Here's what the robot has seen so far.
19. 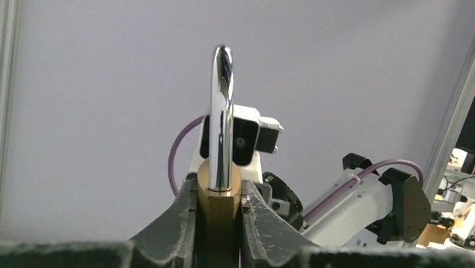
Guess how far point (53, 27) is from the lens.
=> 72.2 cm
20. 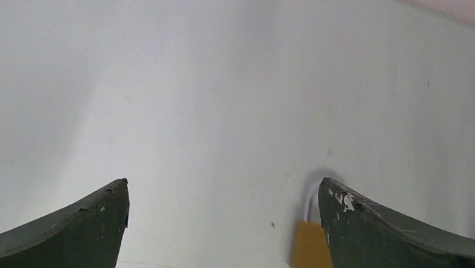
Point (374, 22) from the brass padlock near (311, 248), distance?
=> 30.7 cm
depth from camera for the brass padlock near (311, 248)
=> 30.3 cm
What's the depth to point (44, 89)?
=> 29.8 cm
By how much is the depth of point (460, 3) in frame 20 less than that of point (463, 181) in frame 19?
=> 51.9 cm
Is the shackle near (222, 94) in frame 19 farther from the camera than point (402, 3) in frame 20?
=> No
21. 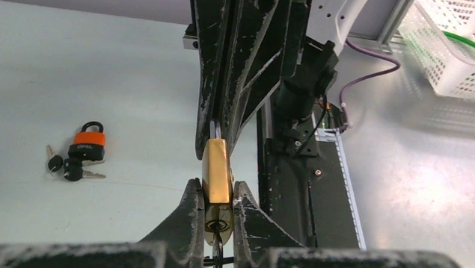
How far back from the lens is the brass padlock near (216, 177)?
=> 12.4 cm
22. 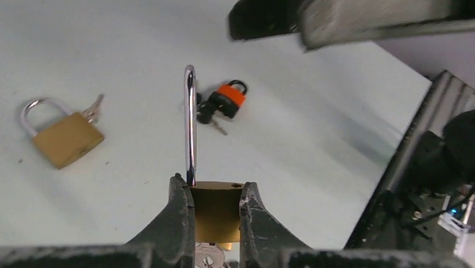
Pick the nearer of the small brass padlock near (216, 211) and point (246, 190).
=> The small brass padlock near (216, 211)
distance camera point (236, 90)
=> 50.9 cm
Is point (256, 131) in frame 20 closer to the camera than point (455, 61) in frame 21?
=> Yes
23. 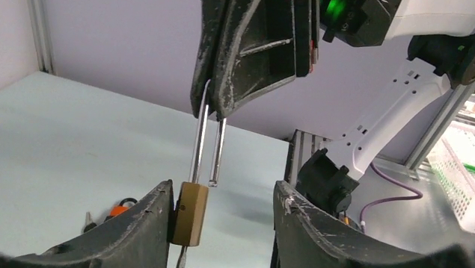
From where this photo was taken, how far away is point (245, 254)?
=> 52.0 cm
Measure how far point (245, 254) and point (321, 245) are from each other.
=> 47.8 cm
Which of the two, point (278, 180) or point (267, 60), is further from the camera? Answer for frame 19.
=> Point (267, 60)
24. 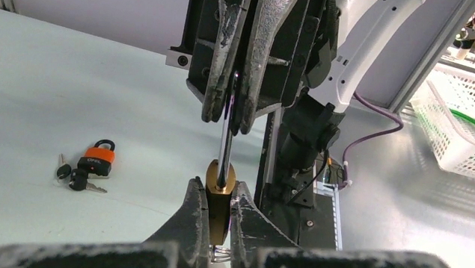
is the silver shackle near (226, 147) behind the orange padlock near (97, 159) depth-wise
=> No
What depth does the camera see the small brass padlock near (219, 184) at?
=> 12.4 cm
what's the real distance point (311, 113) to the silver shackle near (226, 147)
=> 39.1 cm
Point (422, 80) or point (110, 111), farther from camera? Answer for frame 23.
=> Point (110, 111)
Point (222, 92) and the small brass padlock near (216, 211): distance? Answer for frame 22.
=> 38.5 cm
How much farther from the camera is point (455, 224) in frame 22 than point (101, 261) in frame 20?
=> 37.0 cm
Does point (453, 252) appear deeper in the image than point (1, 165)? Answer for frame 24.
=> Yes
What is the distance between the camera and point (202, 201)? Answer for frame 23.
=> 13.7 cm
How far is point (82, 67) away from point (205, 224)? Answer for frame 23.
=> 61.9 cm
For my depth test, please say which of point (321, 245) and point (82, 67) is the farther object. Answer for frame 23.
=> Point (82, 67)
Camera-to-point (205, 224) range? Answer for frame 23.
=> 55.3 cm
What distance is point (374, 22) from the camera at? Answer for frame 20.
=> 43.4 cm
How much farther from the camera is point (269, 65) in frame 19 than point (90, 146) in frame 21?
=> 30.0 cm
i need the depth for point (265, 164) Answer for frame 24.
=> 58.1 cm
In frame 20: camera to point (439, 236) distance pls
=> 8.2 cm
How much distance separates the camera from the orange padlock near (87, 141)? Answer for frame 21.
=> 44.9 cm
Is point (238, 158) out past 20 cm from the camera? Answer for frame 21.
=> Yes
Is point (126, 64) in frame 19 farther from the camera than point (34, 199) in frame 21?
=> Yes
